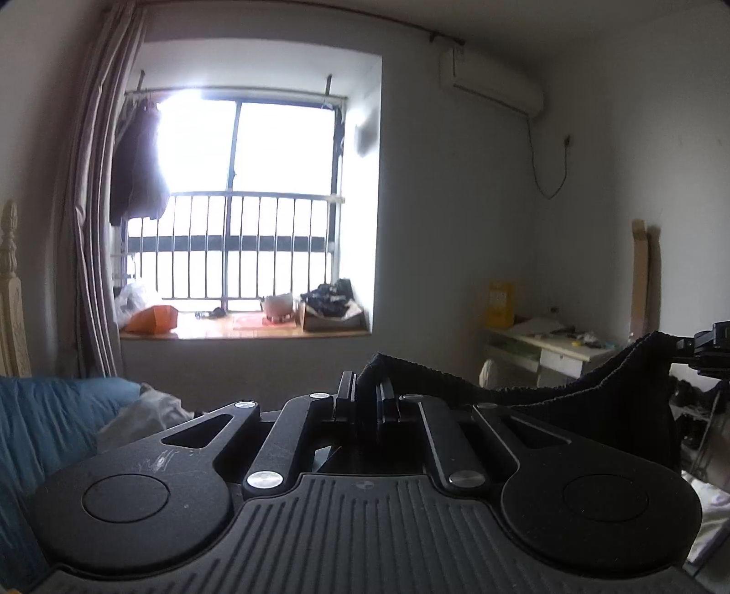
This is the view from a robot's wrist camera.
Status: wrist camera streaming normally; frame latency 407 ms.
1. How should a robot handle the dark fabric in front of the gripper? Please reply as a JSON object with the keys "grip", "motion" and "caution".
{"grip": "gentle but secure pinch", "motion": "slow and smooth", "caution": "avoid pulling the fabric taut or snagging it"}
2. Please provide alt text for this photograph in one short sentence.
A black gripper holds dark fabric in a dim room with a bright, barred window.
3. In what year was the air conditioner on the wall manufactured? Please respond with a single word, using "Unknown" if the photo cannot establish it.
Unknown
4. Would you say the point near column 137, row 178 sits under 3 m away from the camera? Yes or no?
yes
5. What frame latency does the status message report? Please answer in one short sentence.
The reported frame latency is 407 ms.
